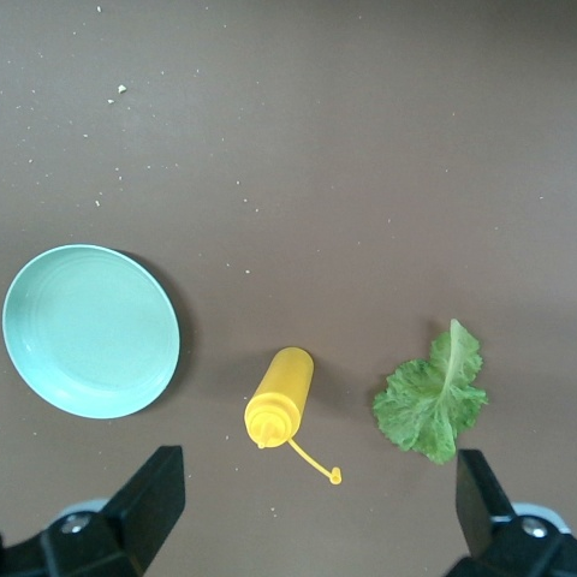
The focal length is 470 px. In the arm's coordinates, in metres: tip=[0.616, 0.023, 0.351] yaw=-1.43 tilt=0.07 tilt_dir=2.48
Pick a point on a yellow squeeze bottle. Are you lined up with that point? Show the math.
Yellow squeeze bottle: pixel (275, 408)
Going straight down, the gripper lands at: (357, 293)
Offset right in the image ≈ -0.062 m
Offset up in the image ≈ -0.070 m
Image right, in the arm's axes = (cos(yaw), sin(yaw)) = (cos(-1.43), sin(-1.43)) = (0.140, -0.990)
Image up, in the arm's axes = (-sin(yaw), cos(yaw)) = (0.990, 0.140)
Move = offset right * image right + offset up * image up = -0.062 * (0.140, -0.990) + (-0.070) * (0.990, 0.140) = (-0.078, 0.052) m
New position = tip + move = (0.616, 0.023) + (-0.078, 0.052) = (0.538, 0.075) m
Length of the move = sqrt((-0.078)^2 + 0.052^2) = 0.094 m
Lined up (within 0.02 m)? 0.094 >= 0.02, so no
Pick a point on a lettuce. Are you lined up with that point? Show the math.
Lettuce: pixel (430, 402)
Going straight down, the gripper lands at: (357, 293)
Offset right in the image ≈ 0.079 m
Offset up in the image ≈ -0.117 m
Image right, in the arm's axes = (cos(yaw), sin(yaw)) = (cos(-1.43), sin(-1.43)) = (0.140, -0.990)
Image up, in the arm's axes = (-sin(yaw), cos(yaw)) = (0.990, 0.140)
Move = offset right * image right + offset up * image up = 0.079 * (0.140, -0.990) + (-0.117) * (0.990, 0.140) = (-0.105, -0.095) m
New position = tip + move = (0.616, 0.023) + (-0.105, -0.095) = (0.511, -0.072) m
Length of the move = sqrt((-0.105)^2 + (-0.095)^2) = 0.142 m
Lined up (within 0.02 m)? 0.142 >= 0.02, so no
